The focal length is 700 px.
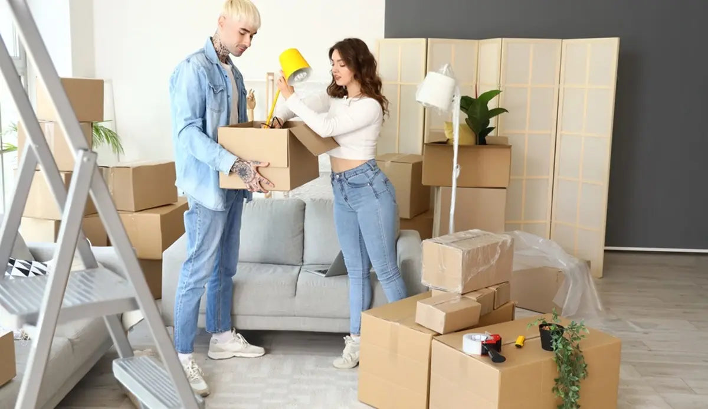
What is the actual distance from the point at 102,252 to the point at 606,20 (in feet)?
13.5

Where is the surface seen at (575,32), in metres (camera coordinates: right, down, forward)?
(1.72, -1.34, 5.43)

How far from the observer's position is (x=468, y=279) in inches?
105

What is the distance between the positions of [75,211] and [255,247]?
7.43 ft

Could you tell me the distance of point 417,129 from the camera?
5.21 metres

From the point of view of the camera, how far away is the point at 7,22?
15.2 feet

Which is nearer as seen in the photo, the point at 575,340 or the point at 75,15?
the point at 575,340

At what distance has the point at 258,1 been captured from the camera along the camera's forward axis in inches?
215

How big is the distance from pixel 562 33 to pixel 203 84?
3608mm

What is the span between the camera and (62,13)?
5.13m

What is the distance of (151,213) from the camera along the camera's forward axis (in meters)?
4.07

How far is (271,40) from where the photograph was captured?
5.50 m

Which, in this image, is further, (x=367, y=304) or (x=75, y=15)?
(x=75, y=15)

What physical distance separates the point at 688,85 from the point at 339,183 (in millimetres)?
3746

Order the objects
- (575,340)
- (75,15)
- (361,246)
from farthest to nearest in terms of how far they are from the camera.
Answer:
(75,15) → (361,246) → (575,340)

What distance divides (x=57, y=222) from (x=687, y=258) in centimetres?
468

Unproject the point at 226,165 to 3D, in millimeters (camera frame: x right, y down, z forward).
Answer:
(-488, -149, 2674)

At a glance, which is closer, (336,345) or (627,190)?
(336,345)

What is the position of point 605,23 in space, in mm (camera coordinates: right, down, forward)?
(1945, -1400, 5410)

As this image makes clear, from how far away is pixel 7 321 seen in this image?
140cm

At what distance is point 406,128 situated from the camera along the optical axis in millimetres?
5238

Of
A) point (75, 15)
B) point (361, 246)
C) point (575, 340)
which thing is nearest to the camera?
point (575, 340)

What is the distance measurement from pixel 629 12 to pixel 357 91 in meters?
3.35
